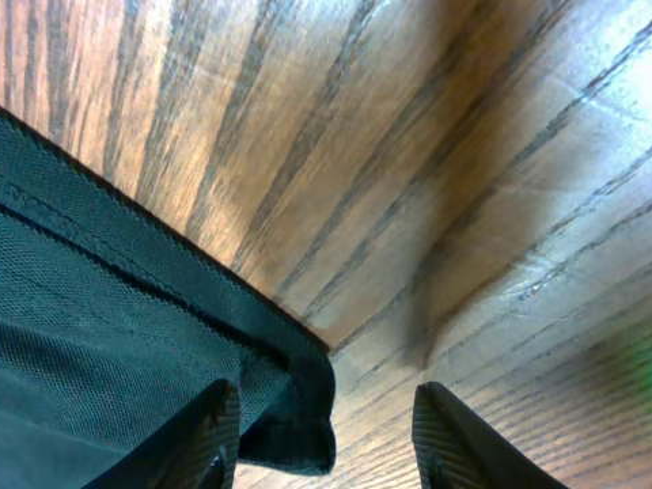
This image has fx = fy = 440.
<question>The surface at 222,46 is how far from the camera? A rough figure will do. Reply in plain English.</question>
<answer>Seen from the camera, the surface at 222,46 lies at a depth of 61 millimetres.</answer>
<question>Which is further into the scene, the surface at 424,432 or the surface at 618,196? Reply in plain English.</question>
<answer>As for the surface at 424,432 and the surface at 618,196, the farther away is the surface at 424,432.</answer>
<question>Looking at this photo, would you say the surface at 256,31 is nearer to the camera than the surface at 348,329? True or false?</question>
<answer>True</answer>
<question>From the camera, how far is the surface at 435,143? A rough figure will do. Reply in plain English.</question>
<answer>The surface at 435,143 has a depth from the camera of 64 millimetres.</answer>
<question>distance camera the surface at 294,226
A rough figure will do. Reply in plain English.</question>
<answer>The z-distance from the camera to the surface at 294,226 is 80 millimetres.</answer>
